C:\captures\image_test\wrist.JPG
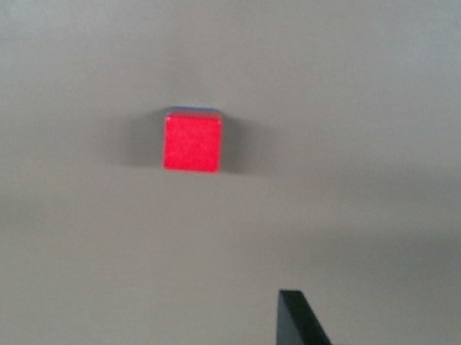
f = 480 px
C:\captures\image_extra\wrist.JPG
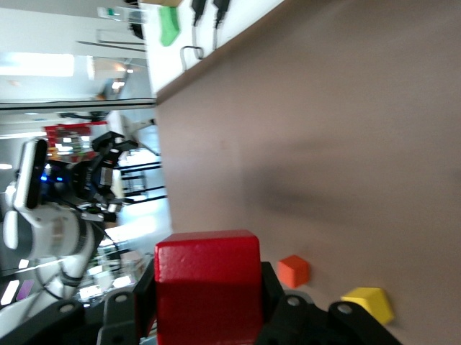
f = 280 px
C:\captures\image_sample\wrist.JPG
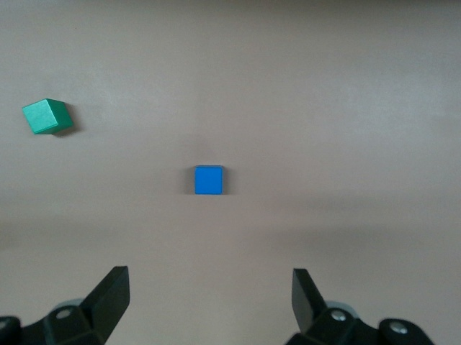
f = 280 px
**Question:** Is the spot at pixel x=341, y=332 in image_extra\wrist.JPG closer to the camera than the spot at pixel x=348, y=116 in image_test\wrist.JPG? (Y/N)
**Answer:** Y

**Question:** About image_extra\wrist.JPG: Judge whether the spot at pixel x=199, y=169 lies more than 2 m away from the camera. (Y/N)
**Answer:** N

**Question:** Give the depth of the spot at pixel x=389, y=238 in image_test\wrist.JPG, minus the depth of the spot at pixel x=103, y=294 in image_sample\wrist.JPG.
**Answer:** 0.430 m

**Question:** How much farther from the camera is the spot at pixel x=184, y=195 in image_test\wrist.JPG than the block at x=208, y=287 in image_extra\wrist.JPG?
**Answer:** 0.403 m

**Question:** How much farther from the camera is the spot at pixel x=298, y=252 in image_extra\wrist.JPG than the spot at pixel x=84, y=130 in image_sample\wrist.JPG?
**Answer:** 0.110 m

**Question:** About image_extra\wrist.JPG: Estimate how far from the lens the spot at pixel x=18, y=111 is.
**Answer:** 1.168 m

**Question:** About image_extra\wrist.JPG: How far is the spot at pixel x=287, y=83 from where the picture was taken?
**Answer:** 0.591 m

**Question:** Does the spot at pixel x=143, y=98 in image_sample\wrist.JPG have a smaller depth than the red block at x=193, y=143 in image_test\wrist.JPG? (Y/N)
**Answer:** N

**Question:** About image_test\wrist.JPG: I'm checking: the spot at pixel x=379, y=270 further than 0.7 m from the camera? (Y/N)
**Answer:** N

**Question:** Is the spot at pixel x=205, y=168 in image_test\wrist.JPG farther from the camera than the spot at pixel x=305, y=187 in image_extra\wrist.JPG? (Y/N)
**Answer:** N

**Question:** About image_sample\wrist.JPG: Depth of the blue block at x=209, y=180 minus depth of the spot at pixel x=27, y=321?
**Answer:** -0.083 m

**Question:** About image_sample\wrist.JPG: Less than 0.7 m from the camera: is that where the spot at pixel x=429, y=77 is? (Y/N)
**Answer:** Y

